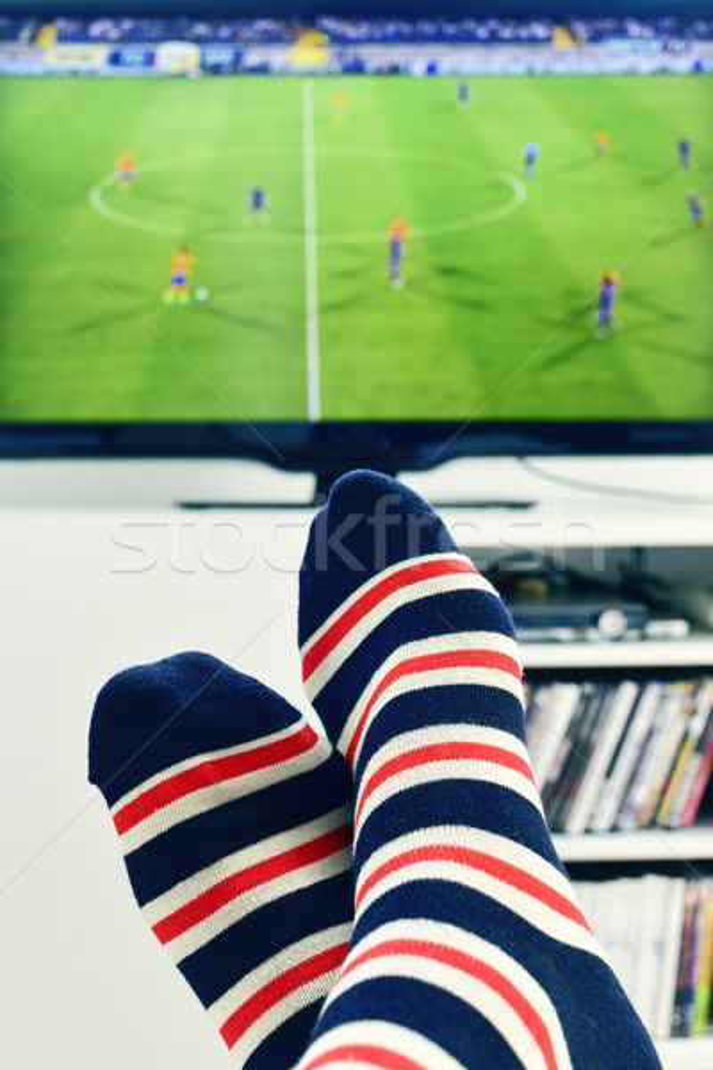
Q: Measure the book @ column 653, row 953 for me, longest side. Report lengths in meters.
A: 0.18
